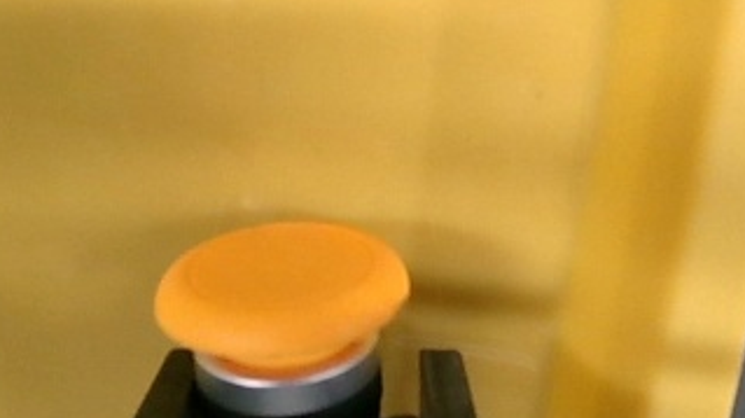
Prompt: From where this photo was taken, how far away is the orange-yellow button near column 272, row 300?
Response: It's 12.9 centimetres away.

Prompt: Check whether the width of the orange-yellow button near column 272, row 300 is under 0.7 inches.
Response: no

